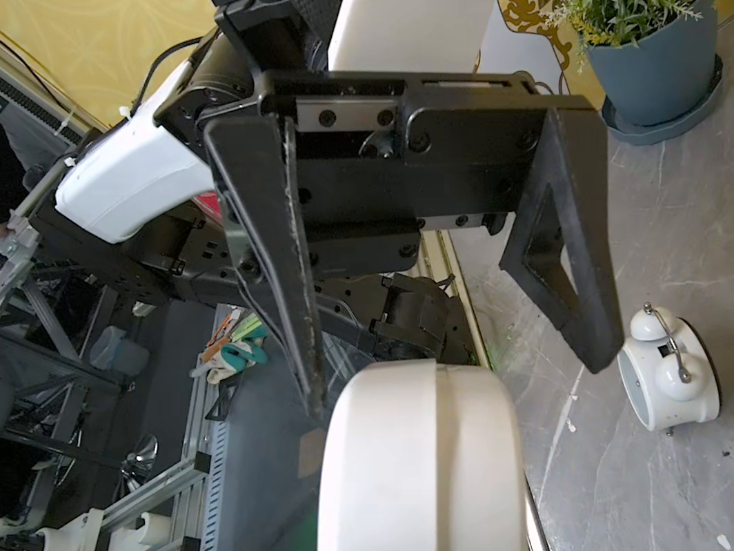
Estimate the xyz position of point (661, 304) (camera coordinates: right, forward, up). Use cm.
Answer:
(29.4, 43.4, -2.7)

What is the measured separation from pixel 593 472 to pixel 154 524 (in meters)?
0.68

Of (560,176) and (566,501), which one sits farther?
(566,501)

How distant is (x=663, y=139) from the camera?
531 mm

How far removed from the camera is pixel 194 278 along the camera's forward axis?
435mm

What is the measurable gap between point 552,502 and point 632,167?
0.38 metres

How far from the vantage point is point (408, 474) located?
81 millimetres

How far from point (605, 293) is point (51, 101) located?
661 mm

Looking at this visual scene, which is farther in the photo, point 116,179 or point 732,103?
point 732,103

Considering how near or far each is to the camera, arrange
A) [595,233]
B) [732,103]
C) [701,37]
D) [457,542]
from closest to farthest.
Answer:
1. [457,542]
2. [595,233]
3. [701,37]
4. [732,103]

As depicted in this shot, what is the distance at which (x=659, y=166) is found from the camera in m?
0.52

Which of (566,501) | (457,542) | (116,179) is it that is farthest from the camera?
(566,501)

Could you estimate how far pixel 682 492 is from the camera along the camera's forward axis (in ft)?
1.12

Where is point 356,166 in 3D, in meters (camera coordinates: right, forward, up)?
(-0.002, 0.161, 0.033)

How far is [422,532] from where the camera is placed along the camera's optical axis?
0.251ft

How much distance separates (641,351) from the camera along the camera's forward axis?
1.121ft

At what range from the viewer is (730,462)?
33.3 centimetres

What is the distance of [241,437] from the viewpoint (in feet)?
2.46

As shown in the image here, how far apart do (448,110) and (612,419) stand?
37.3cm

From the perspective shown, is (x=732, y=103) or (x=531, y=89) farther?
(x=732, y=103)

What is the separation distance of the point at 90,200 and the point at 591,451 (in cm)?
45.5

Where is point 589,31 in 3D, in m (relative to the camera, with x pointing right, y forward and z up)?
(0.240, 0.501, 0.240)

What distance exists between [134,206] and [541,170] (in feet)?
0.99
